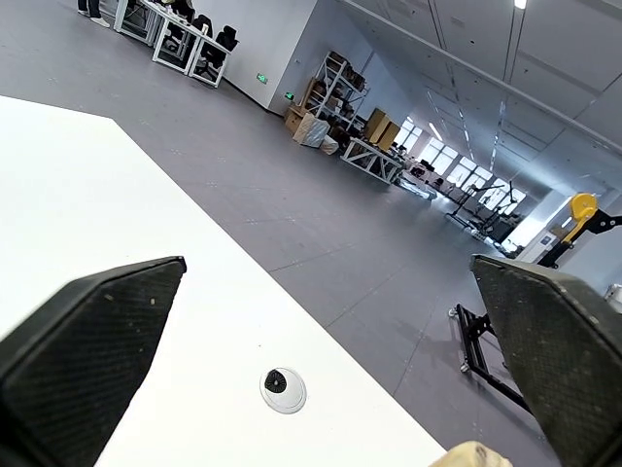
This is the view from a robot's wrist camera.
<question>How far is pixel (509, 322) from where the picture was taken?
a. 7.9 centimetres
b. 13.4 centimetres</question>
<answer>a. 7.9 centimetres</answer>
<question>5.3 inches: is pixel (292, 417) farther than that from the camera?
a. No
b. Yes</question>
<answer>b. Yes</answer>
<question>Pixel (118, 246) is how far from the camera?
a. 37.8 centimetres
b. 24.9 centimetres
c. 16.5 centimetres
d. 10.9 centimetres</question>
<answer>a. 37.8 centimetres</answer>
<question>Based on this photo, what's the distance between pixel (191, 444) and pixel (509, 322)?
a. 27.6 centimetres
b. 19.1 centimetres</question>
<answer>a. 27.6 centimetres</answer>
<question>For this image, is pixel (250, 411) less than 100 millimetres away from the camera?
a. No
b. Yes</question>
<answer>a. No</answer>
